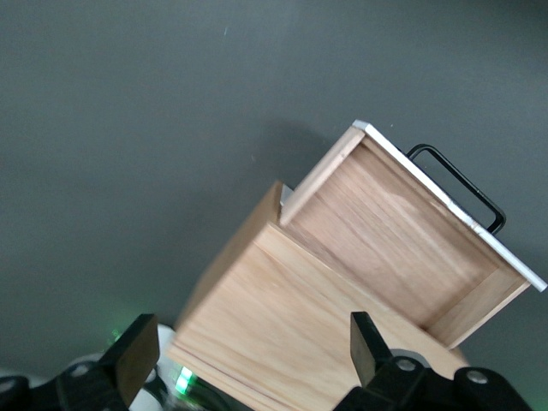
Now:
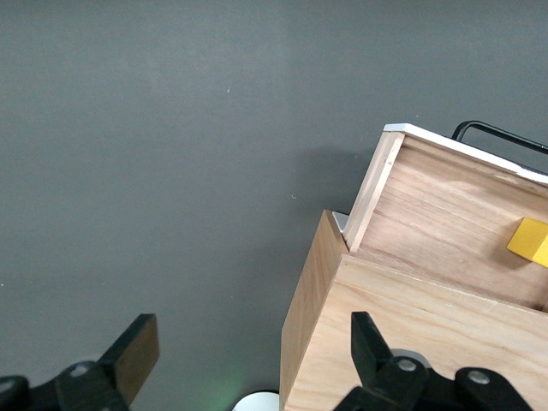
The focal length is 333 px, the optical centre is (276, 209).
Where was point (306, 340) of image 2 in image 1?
[213, 288]
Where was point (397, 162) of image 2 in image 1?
[353, 158]
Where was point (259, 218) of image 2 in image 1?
[214, 167]
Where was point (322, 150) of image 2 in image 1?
[295, 123]
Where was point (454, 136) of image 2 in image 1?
[409, 153]
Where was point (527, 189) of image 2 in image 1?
[452, 224]
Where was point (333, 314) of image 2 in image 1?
[243, 273]
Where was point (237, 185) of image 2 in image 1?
[204, 127]
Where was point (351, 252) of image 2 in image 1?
[281, 224]
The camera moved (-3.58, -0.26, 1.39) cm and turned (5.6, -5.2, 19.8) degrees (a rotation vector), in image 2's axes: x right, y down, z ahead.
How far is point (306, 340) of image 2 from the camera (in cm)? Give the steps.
Match in image 1: (213, 288)
Lens distortion: small
With the camera's turn undone = (213, 288) rotated by (-5.6, 5.2, -19.8) degrees = (278, 334)
Shift in x = 278 - 306 = -28 px
Pixels from centre = 278 - 276 = 2 px
Depth = (focal length × move right - pixels from centre × move ahead) / shift = (333 × (-3.58) - 2 × 1.39) / (-28) = (-1192.14 - 2.78) / (-28) = -1194.92 / (-28) = 42.7 cm
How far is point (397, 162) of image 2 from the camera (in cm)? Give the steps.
Match in image 1: (353, 158)
Lens distortion: small
With the camera's turn undone = (353, 158) rotated by (-5.6, 5.2, -19.8) degrees = (367, 161)
Shift in x = 367 - 397 = -30 px
Pixels from centre = 367 - 276 = 91 px
Depth = (focal length × move right - pixels from centre × move ahead) / shift = (333 × (-3.58) - 91 × 1.39) / (-30) = (-1192.14 - 126.49) / (-30) = -1318.63 / (-30) = 44.0 cm
